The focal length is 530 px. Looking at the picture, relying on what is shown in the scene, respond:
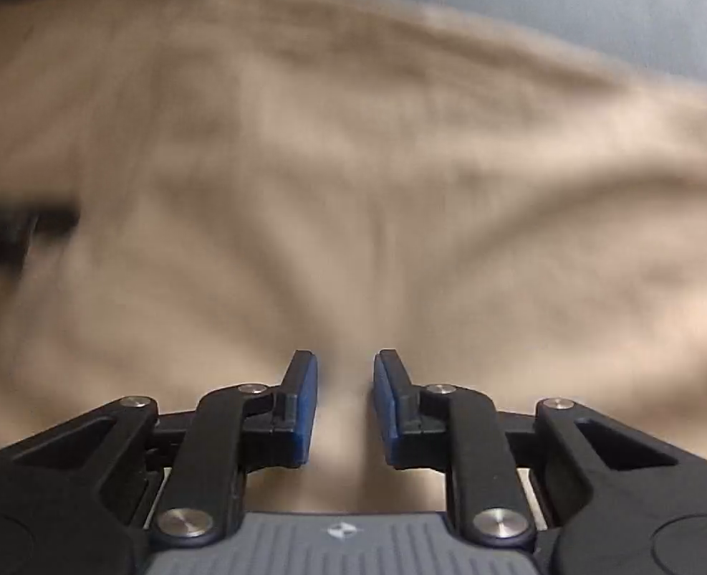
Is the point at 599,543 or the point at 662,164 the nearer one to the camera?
the point at 599,543

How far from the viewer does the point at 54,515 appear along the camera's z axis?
5.6 centimetres

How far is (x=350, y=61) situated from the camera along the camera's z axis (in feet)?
0.673

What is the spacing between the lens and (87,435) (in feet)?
0.273

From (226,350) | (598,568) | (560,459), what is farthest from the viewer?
(226,350)

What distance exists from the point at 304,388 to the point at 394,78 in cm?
13.6

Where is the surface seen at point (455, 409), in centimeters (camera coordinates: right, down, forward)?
(1.9, 2.2, 9.5)

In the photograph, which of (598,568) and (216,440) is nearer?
(598,568)

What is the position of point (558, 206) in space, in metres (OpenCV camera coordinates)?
(0.067, -0.026, 0.164)

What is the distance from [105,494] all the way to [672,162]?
0.627ft

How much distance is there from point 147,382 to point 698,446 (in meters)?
0.170

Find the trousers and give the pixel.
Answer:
[404, 173]

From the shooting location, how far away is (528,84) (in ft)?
0.607

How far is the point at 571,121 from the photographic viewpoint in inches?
6.92

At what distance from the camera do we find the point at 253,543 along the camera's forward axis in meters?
0.058

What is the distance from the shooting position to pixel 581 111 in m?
0.177

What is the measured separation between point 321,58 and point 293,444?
0.550 ft

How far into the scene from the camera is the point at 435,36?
20.1cm
